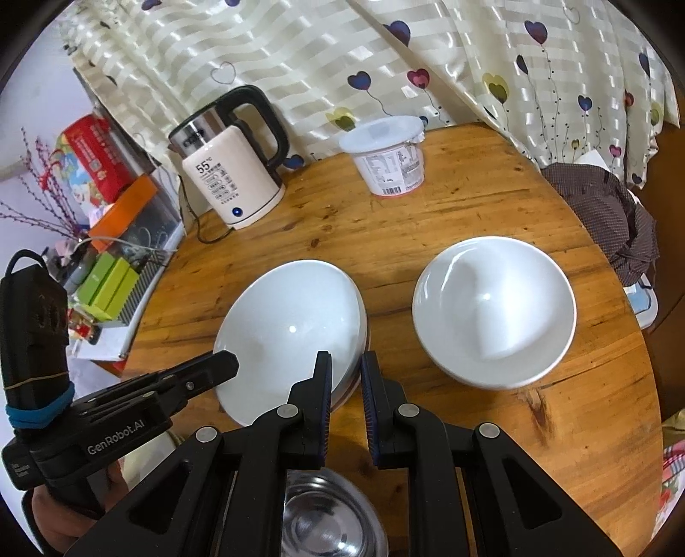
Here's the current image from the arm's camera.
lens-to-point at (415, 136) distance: 0.271 meters.
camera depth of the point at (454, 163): 0.349 meters.
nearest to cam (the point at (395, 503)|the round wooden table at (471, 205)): The point at (395, 503).
